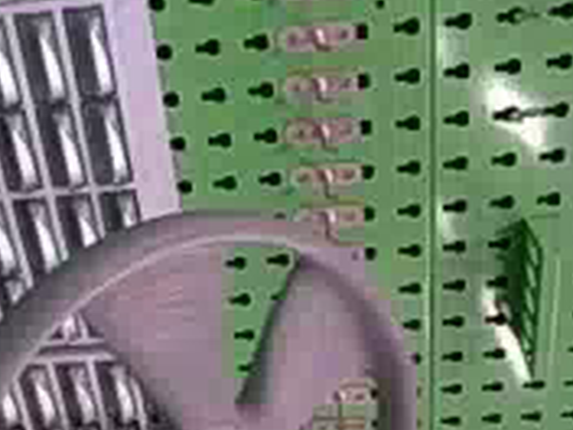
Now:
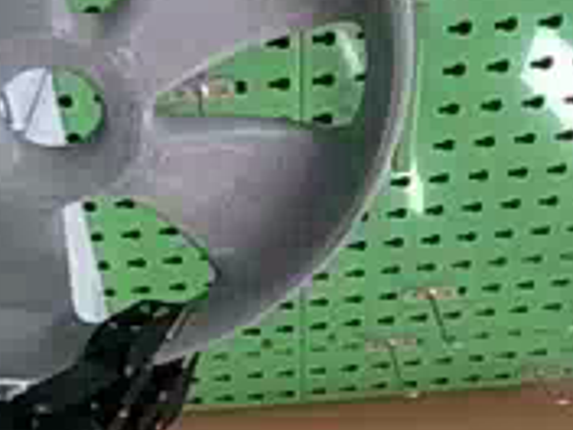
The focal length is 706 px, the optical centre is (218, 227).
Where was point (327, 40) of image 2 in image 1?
[457, 248]
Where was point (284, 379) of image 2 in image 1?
out of view
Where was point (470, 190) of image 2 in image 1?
out of view
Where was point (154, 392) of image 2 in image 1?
out of view
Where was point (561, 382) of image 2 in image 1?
out of view
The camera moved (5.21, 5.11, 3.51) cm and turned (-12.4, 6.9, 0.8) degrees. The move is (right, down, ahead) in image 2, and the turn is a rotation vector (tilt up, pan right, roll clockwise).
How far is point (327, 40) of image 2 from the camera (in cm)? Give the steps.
Match in image 1: (457, 248)
Lens distortion: small
With the camera's turn undone = (457, 248) rotated by (12.4, -6.9, -0.8) degrees = (368, 93)
Parallax in y = 93 - 40 = 53 px
Pixels from centre = 93 - 227 = -134 px
Depth = (focal length · move down - pixels from centre · move ahead) / parallax = (706 · 5.11 - (-134) · 3.51) / 53 = (3607.66 - (-470.34)) / 53 = 4078 / 53 = 76.9 cm
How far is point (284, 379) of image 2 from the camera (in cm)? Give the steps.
Match in image 1: out of view, so can't triangulate
Depth by eye ≈ 111.0 cm
